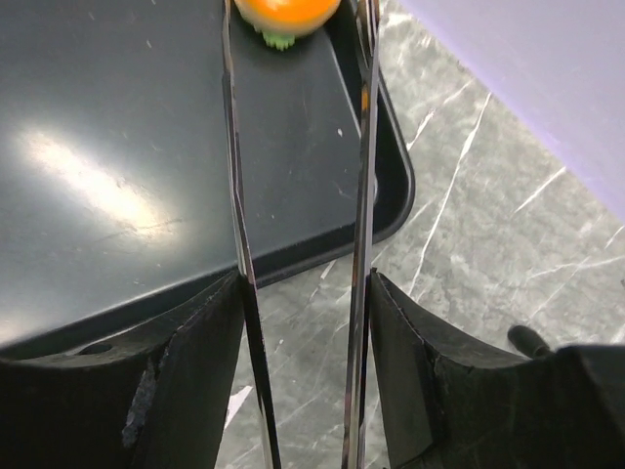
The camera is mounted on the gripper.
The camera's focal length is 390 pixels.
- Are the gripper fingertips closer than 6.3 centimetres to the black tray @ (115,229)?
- No.
